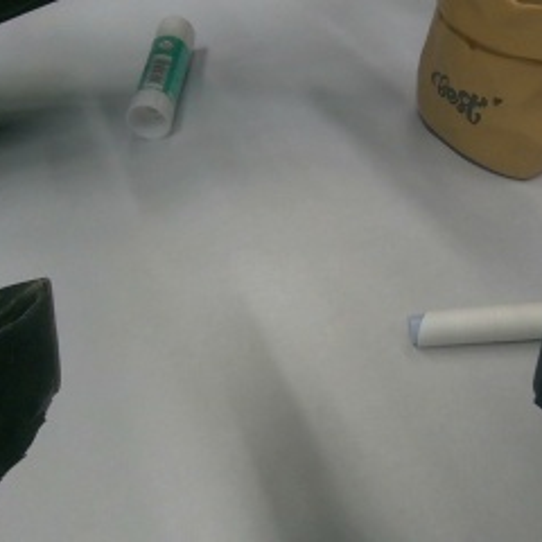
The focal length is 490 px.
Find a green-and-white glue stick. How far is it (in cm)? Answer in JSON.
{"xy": [163, 71], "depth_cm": 28.7}
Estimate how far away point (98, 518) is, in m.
0.166
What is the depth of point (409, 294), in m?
0.192
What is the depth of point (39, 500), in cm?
17.4
